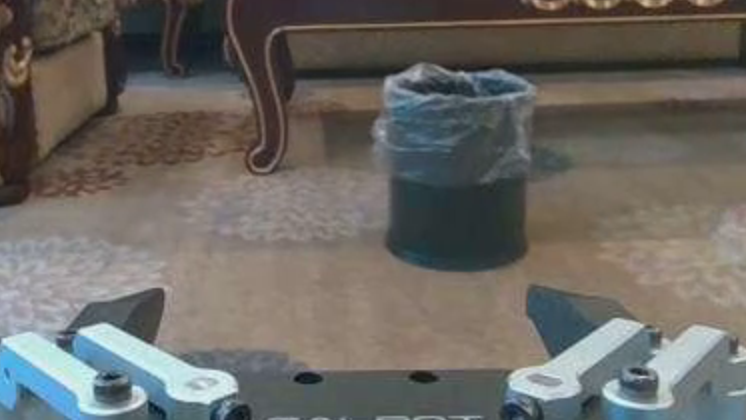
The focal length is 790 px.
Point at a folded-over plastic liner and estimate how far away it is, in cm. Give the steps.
Position in the image: (449, 127)
Opposite edges: (377, 120), (529, 133)
Size in pixels = √((529 − 377)² + (133 − 120)²) = 153 px
Actual size ≈ 22.4 cm
Depth = focal length × actual size / size in pixels = 790 × 22.4 / 153 = 115.7 cm
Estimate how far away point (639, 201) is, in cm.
146.5
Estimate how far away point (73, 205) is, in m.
1.53
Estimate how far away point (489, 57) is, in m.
2.81
